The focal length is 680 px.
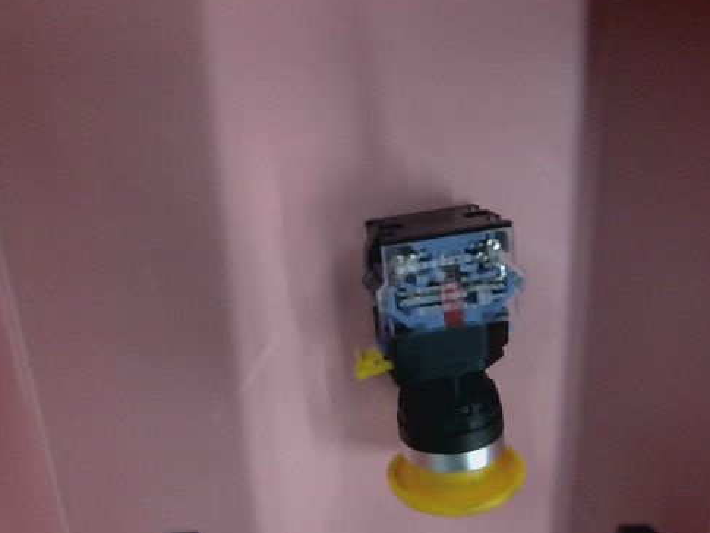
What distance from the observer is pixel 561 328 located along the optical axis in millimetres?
205

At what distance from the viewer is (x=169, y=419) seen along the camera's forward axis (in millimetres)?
194

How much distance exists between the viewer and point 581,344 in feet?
0.682

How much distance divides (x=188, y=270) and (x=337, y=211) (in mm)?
43

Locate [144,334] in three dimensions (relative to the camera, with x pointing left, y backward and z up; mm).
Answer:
(58, -185, -19)

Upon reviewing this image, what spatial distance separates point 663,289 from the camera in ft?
0.676

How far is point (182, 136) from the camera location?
172 mm

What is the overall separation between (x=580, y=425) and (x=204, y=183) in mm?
139

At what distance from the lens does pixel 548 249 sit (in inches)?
7.75

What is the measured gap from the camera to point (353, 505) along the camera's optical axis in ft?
0.701

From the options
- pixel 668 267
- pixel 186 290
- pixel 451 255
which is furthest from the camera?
pixel 668 267

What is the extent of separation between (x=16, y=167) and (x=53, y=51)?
0.096 ft

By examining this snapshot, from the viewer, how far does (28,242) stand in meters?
0.172

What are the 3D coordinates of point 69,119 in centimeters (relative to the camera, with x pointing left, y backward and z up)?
(6.9, -16.5, 3.5)

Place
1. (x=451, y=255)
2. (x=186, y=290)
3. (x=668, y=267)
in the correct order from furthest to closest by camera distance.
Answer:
(x=668, y=267), (x=186, y=290), (x=451, y=255)

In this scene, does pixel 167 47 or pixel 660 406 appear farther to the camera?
pixel 660 406

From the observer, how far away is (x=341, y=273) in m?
0.190

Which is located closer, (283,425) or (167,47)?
(167,47)

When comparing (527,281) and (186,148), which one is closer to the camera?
(186,148)

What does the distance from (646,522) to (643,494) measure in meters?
0.012

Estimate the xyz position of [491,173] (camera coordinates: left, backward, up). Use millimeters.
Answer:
(-37, -187, 25)

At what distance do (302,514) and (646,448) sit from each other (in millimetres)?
116
